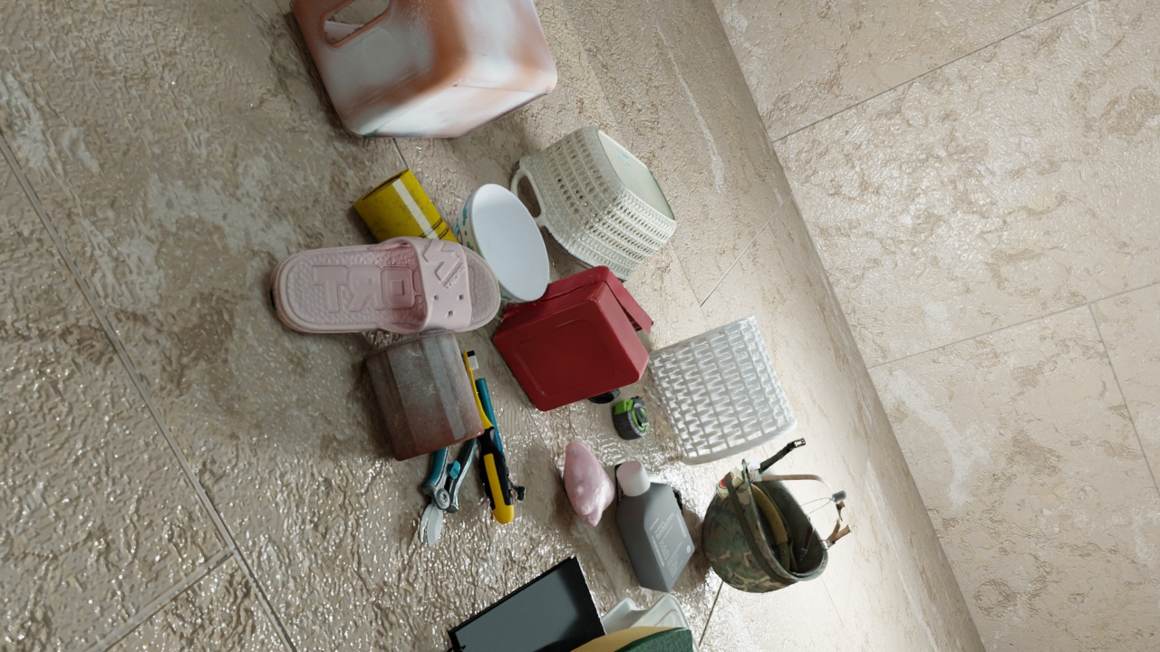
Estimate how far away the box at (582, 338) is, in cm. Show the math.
Edges: (515, 378), (641, 306)
Real size: about 17.5 cm
Apparent size = sqrt((641 - 515)^2 + (378 - 306)^2) = 145 px
Focal length: about 830 px
Depth = focal length * real size / apparent size = 830 * 17.5 / 145 = 100.2 cm
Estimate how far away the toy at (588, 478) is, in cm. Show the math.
Edges: (566, 446), (607, 508)
Real size: about 9.1 cm
Apparent size = sqrt((607 - 566)^2 + (508 - 446)^2) = 74 px
Depth = focal length * real size / apparent size = 830 * 9.1 / 74 = 102.1 cm
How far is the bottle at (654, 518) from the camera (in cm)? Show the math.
Edges: (632, 460), (669, 592)
Real size: about 17.7 cm
Apparent size = sqrt((669 - 632)^2 + (592 - 460)^2) = 137 px
Depth = focal length * real size / apparent size = 830 * 17.7 / 137 = 107.2 cm
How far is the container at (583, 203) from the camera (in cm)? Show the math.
Edges: (543, 148), (651, 256)
Real size: about 22.3 cm
Apparent size = sqrt((651 - 543)^2 + (256 - 148)^2) = 153 px
Depth = focal length * real size / apparent size = 830 * 22.3 / 153 = 121.0 cm
